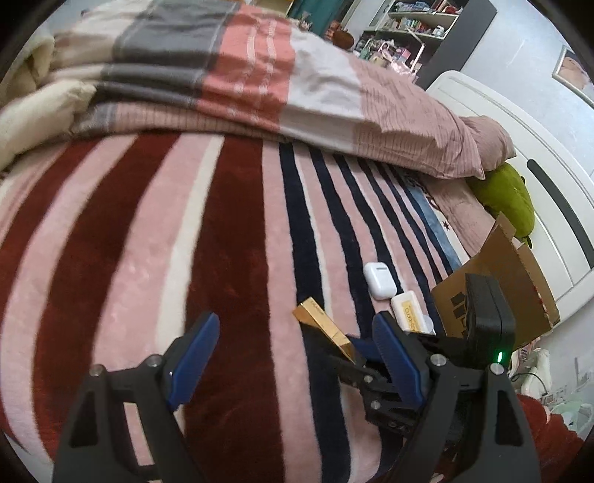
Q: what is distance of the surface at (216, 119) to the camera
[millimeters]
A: 340 mm
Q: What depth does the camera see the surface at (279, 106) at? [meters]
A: 0.363 m
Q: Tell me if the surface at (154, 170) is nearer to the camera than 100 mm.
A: no
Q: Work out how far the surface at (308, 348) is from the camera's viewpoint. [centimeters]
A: 19.4 cm
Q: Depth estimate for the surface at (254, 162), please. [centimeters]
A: 35.1 cm
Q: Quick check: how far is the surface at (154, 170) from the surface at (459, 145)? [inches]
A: 28.1 in
